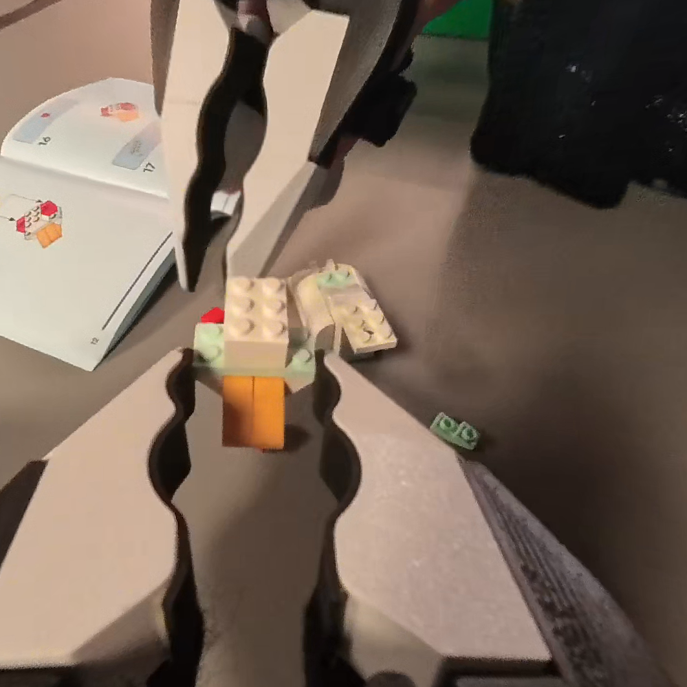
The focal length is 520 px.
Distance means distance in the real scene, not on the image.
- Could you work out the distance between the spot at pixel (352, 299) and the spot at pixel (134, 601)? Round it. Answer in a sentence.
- The distance separating the spot at pixel (352, 299) and the spot at pixel (134, 601) is roughly 17 centimetres.
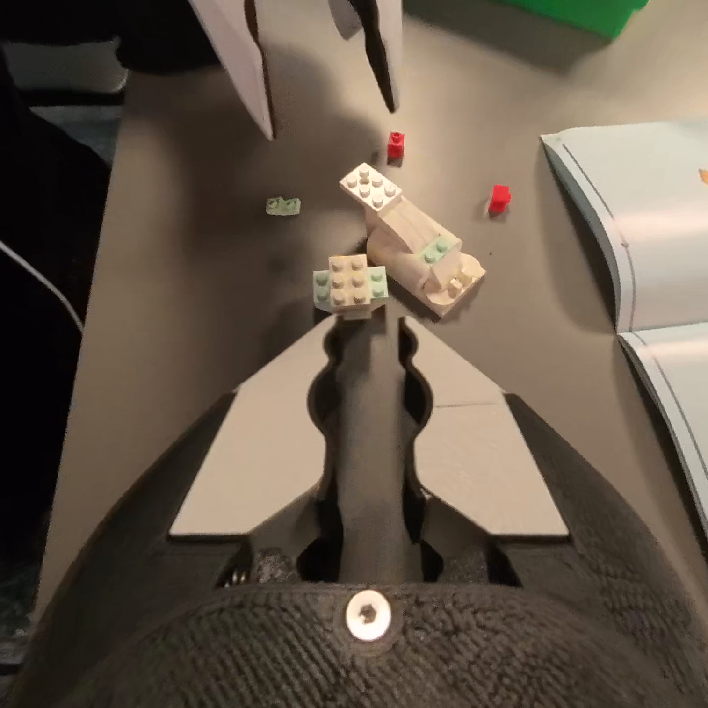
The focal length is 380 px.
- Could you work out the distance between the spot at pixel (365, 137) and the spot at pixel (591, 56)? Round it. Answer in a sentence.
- The distance separating the spot at pixel (365, 137) and the spot at pixel (591, 56) is roughly 16 centimetres.
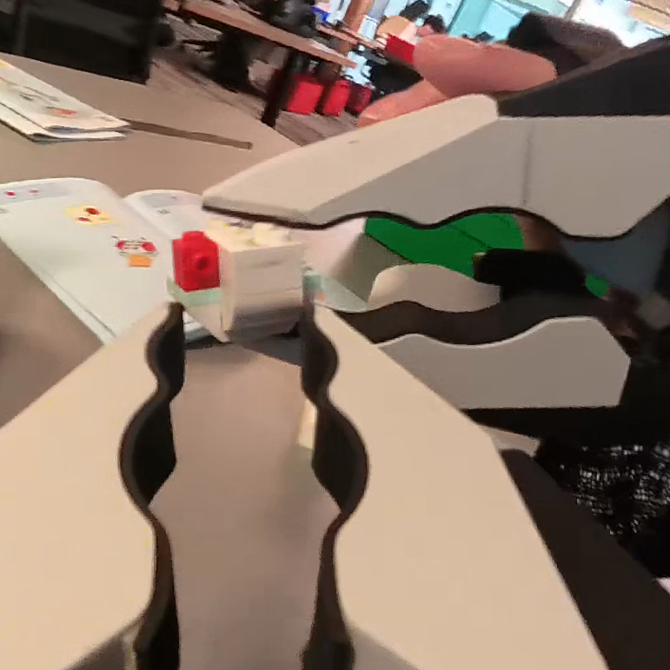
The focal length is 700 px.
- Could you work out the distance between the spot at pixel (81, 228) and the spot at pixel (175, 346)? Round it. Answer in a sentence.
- The distance separating the spot at pixel (81, 228) and the spot at pixel (175, 346) is roughly 31 centimetres.
